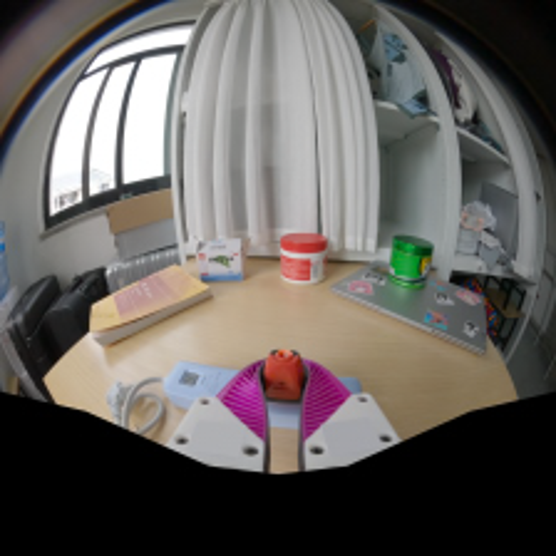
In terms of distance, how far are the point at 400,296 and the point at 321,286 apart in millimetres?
159

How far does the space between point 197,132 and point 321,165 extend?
12.04 inches

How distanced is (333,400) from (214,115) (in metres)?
0.59

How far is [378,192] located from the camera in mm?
425

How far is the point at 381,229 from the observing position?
0.76 metres

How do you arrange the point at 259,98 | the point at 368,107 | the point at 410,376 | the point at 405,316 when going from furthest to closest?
the point at 259,98 > the point at 368,107 > the point at 405,316 > the point at 410,376

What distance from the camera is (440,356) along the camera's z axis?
21.9 centimetres

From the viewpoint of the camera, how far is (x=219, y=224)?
500 millimetres

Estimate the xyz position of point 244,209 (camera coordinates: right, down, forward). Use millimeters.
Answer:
(-83, -166, 510)

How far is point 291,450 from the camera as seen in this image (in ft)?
0.47

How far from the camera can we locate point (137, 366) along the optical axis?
228mm

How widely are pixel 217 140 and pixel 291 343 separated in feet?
1.54

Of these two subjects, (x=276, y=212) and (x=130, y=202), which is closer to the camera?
(x=276, y=212)

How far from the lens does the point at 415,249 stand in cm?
34.4

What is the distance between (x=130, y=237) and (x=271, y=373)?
2.770 ft

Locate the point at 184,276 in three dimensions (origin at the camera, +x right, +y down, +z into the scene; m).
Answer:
(-0.199, -0.002, 0.432)

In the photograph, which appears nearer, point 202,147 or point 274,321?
point 274,321

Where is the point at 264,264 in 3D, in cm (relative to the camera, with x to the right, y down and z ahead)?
(-3.6, -3.4, 55.7)

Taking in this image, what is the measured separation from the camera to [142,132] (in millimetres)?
823

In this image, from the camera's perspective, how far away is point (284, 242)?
0.43 meters

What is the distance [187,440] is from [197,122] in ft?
1.91

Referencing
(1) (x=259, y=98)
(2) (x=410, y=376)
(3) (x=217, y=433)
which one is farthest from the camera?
(1) (x=259, y=98)

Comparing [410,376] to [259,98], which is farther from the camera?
[259,98]
